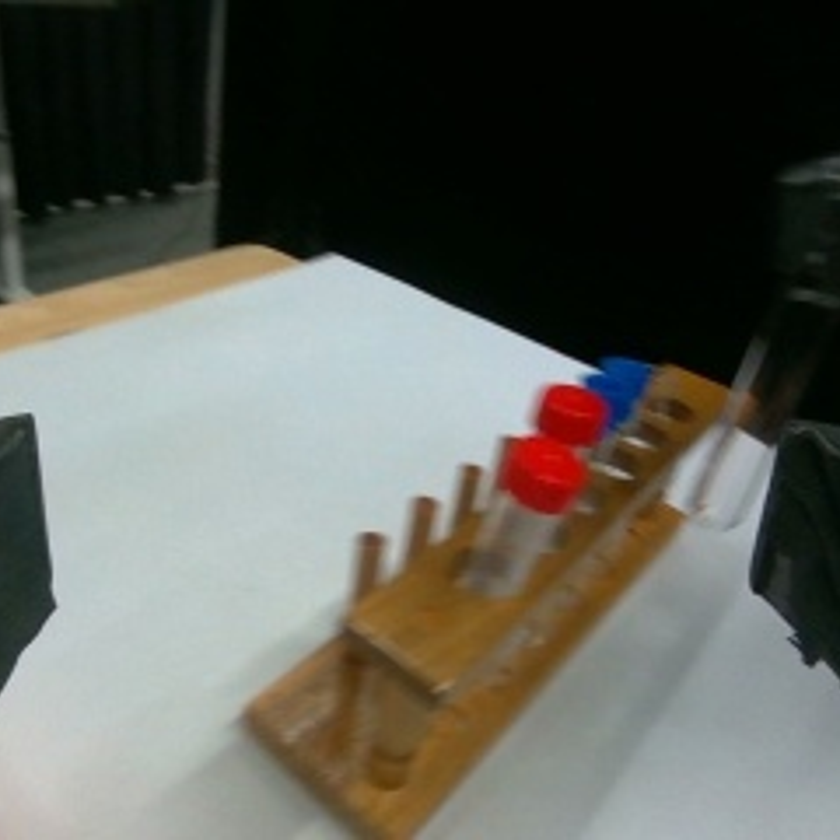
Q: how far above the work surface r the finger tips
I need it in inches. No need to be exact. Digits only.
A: 7
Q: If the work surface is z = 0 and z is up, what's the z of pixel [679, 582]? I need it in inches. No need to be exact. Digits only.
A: 0
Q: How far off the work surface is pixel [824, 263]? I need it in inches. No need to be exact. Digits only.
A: 8
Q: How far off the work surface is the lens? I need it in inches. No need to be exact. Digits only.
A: 9
